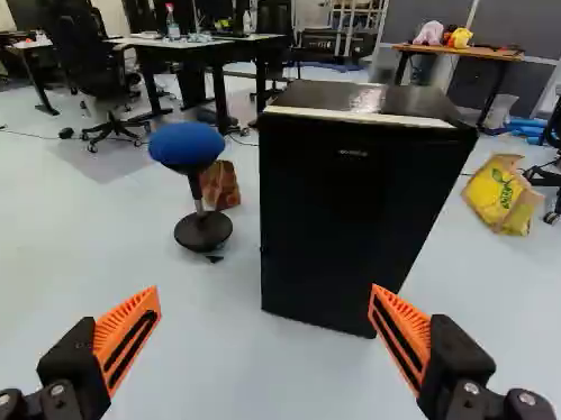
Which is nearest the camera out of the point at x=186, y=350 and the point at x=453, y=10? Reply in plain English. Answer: The point at x=186, y=350, I think.
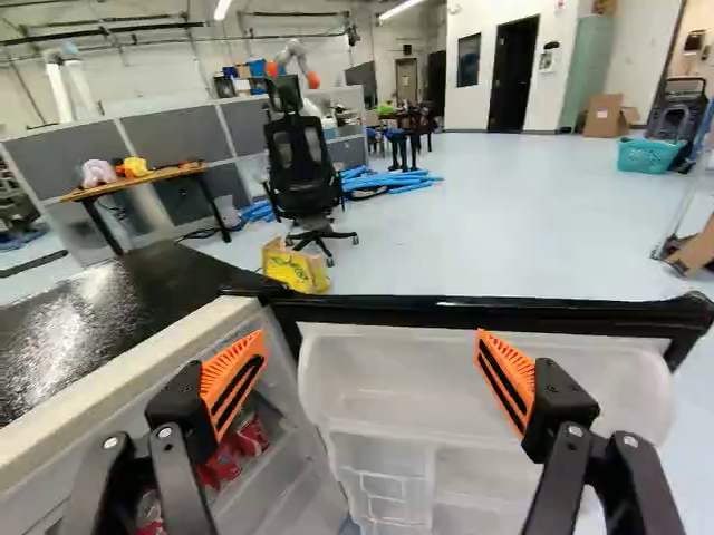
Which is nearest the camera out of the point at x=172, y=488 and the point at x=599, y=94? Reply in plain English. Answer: The point at x=172, y=488, I think.
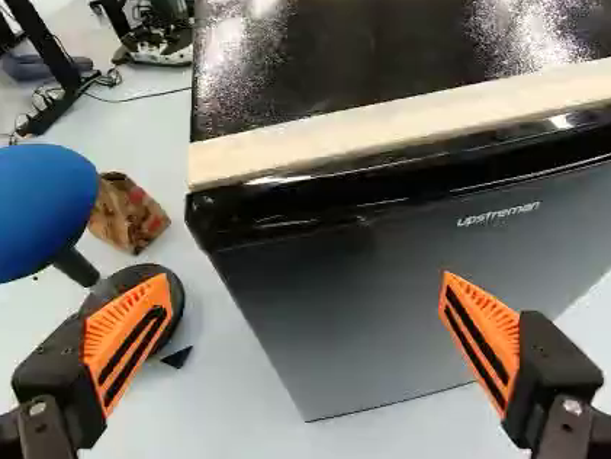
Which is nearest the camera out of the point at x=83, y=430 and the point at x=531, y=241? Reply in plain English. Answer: The point at x=83, y=430, I think.
